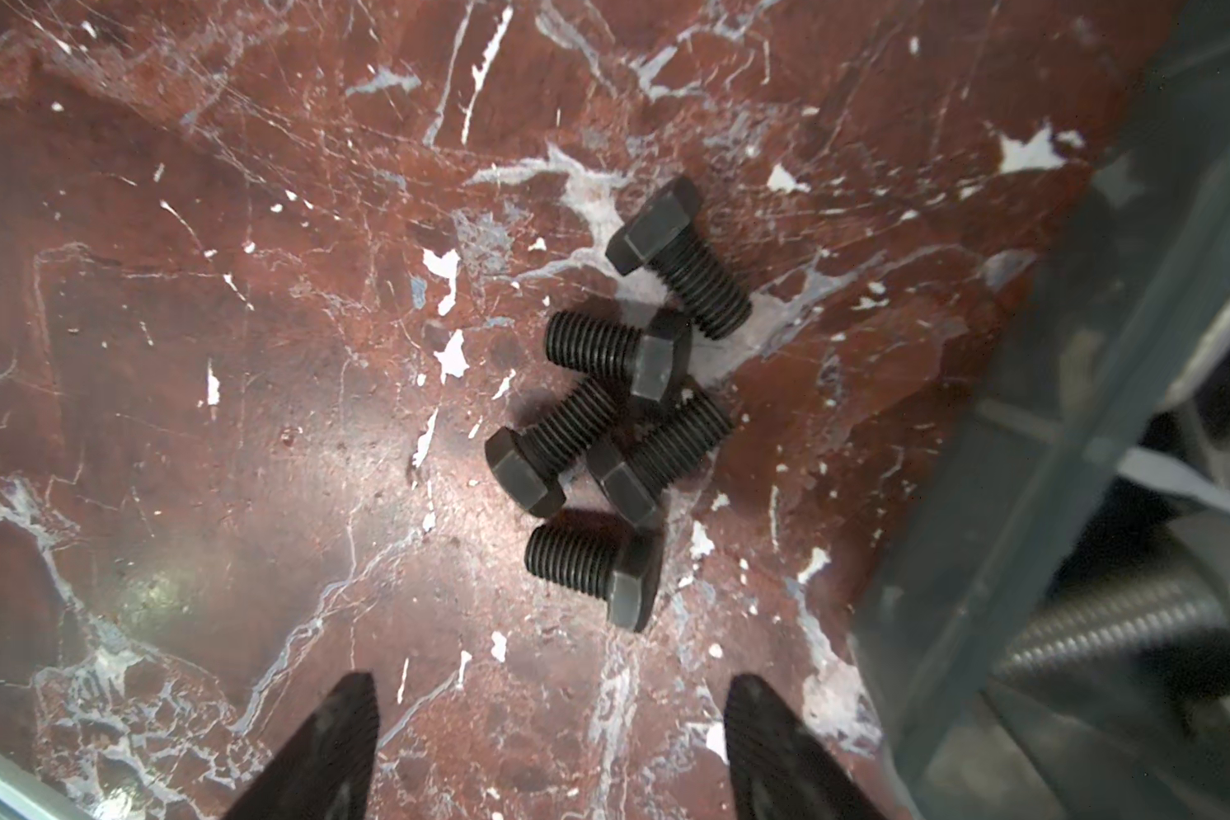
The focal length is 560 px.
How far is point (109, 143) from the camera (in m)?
0.175
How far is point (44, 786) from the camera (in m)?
0.223
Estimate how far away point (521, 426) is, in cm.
15.6
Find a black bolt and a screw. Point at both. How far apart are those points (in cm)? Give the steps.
Black bolt: at (655, 241), depth ~ 12.0 cm
Screw: at (611, 351), depth ~ 13.3 cm
Difference in the image plane ~ 2.3 cm
Depth difference = 13.3 - 12.0 = 1.3 cm
Total distance = sqrt(difference in the image plane**2 + depth difference**2) = sqrt(2.3**2 + 1.3**2) = 2.6 cm
